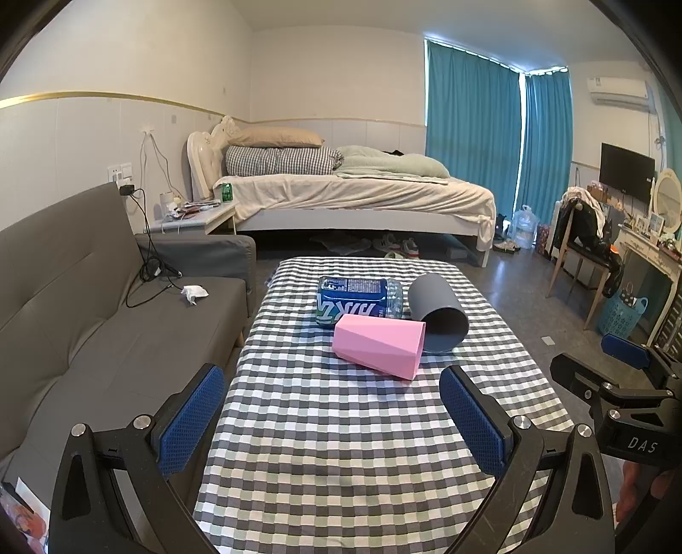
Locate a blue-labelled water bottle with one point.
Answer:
(358, 301)

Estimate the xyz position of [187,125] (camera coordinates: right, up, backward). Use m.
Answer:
(-0.963, 1.119, -1.305)

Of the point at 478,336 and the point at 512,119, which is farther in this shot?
the point at 512,119

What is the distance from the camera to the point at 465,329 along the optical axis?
30.1cm

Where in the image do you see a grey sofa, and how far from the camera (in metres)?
[107, 320], 0.666 metres

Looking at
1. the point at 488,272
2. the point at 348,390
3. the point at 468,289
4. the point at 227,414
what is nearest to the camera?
the point at 227,414

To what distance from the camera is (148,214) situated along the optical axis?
1.095 meters

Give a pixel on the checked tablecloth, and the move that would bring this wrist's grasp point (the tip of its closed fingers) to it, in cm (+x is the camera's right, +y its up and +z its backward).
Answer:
(341,426), offset (1.0, -9.4, -9.7)

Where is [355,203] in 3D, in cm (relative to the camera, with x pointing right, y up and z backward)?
(15.5, 56.2, -159.0)

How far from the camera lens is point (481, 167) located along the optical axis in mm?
2800

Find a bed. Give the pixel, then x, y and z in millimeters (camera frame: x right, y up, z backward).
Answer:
(362, 196), at (201, 604, -1581)

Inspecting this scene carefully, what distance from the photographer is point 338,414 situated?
24.1 centimetres

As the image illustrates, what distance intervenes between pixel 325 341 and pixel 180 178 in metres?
1.601

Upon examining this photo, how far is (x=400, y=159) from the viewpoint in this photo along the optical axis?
6.641 feet

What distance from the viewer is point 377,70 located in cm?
225.4

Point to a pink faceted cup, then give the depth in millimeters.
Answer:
[382,346], 262 millimeters

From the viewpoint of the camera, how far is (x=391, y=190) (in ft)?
5.135

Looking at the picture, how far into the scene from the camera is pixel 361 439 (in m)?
0.214

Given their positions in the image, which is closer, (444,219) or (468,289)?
(468,289)

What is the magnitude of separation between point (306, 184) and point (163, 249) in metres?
0.988

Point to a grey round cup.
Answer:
[439,313]

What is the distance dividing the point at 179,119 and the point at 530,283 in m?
2.738
